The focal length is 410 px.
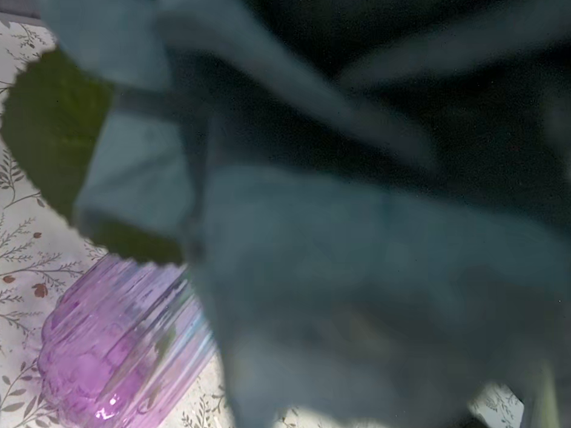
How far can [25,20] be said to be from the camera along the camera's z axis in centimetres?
45.0

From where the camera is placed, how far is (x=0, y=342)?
0.25 meters

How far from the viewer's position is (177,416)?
31.9 cm

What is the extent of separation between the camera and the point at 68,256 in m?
0.32
